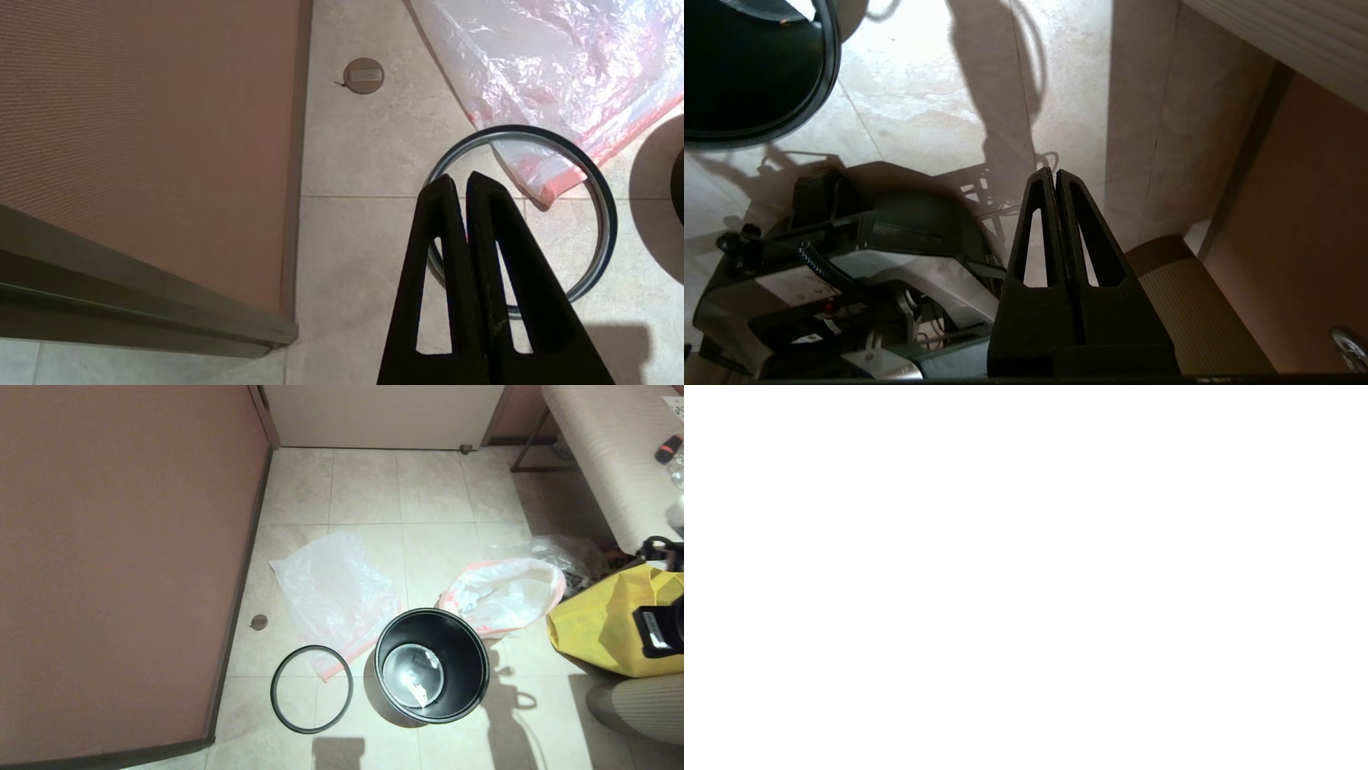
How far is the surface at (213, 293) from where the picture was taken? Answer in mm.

About 364 mm.

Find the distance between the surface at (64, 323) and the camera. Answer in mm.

About 288 mm.

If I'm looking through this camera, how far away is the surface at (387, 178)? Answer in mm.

About 739 mm.

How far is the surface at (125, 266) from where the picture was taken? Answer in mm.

About 258 mm.

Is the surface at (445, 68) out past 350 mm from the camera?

Yes.

